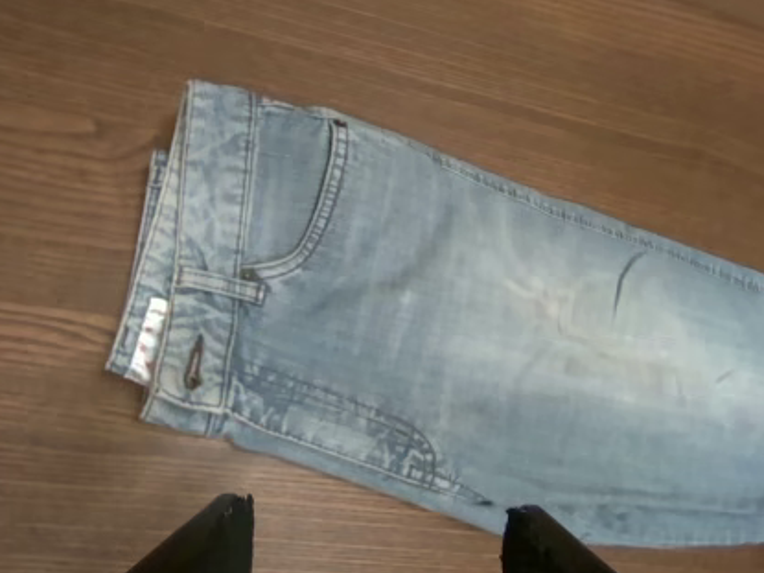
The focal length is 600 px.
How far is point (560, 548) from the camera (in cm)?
7.5
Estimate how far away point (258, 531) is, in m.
0.36
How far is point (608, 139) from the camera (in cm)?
50.6
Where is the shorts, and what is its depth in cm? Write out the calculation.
Pixel: (404, 323)
Edge pixels: (437, 512), (539, 192)
Apparent span = √((539 − 437)² + (512 − 192)²) = 336 px
Physical span ≈ 23.3 cm
Depth = focal length × physical span / apparent span = 600 × 23.3 / 336 = 41.6 cm
